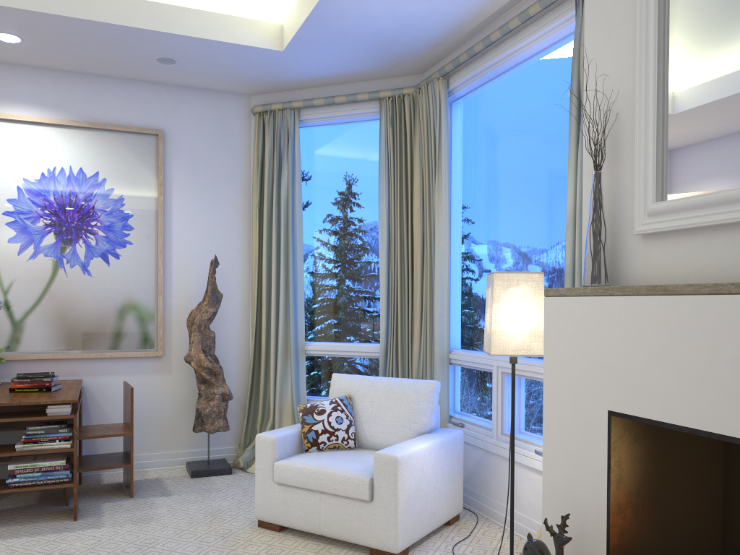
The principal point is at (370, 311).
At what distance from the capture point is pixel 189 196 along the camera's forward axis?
13.9 ft

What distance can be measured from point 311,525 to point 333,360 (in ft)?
4.77

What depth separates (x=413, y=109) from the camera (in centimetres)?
390

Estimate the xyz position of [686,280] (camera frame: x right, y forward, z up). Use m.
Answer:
(0.84, 1.70, 0.08)

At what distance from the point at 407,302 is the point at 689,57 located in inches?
95.6

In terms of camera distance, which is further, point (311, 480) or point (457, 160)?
point (457, 160)

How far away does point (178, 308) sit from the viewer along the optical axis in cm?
421

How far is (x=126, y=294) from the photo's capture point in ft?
13.4

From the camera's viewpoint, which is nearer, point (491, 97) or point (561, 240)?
point (561, 240)

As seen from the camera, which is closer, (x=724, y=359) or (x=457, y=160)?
(x=724, y=359)

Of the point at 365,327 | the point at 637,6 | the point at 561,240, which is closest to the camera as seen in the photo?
the point at 637,6

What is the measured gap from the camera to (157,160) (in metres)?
4.14

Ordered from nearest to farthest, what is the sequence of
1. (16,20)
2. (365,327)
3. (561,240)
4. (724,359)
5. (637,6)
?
(724,359), (637,6), (561,240), (16,20), (365,327)

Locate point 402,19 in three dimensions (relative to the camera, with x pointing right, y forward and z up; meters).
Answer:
(0.16, 3.19, 1.46)

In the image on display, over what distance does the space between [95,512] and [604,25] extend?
10.3 ft

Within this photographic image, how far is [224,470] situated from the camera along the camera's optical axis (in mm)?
4010

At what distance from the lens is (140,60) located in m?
3.75

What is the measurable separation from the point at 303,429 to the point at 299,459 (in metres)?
0.22

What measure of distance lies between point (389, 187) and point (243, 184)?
106cm

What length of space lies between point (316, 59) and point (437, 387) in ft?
6.68

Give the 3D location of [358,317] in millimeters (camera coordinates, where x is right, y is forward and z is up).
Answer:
(-78, 4190, -38)

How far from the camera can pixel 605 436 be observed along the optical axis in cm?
183

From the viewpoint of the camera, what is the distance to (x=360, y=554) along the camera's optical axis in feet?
9.04
